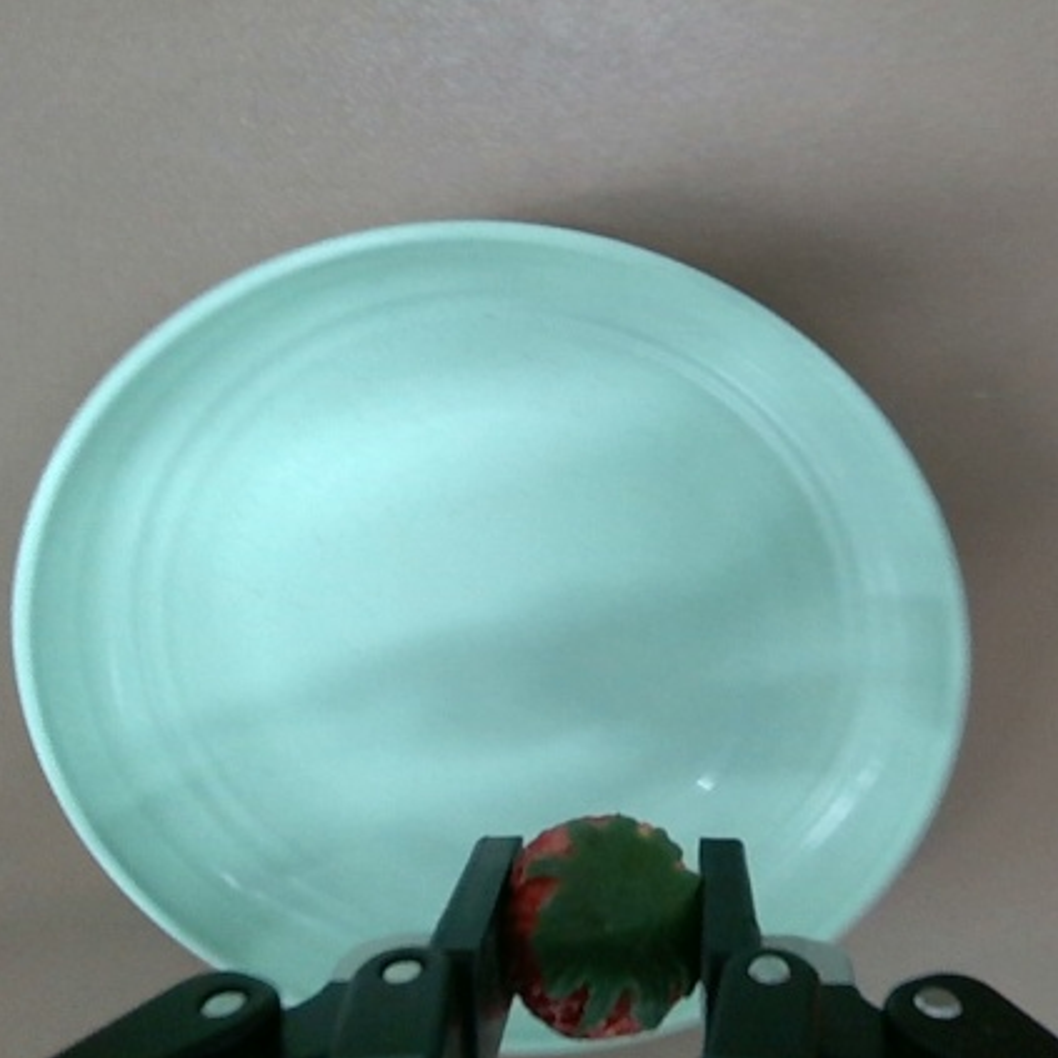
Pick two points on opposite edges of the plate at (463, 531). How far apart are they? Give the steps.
Actual size: about 18.8 cm
Edges: (16, 651), (948, 543)
Size in pixels = sqrt((948 - 16)^2 + (651 - 543)^2) = 938 px
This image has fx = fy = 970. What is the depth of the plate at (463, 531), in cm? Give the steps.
Depth = focal length * actual size / size in pixels = 970 * 18.8 / 938 = 19.4 cm
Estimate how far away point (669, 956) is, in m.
0.136
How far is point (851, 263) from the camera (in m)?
0.202
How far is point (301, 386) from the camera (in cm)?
19.6
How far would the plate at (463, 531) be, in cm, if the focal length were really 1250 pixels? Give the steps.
Depth = focal length * actual size / size in pixels = 1250 * 18.8 / 938 = 25.1 cm
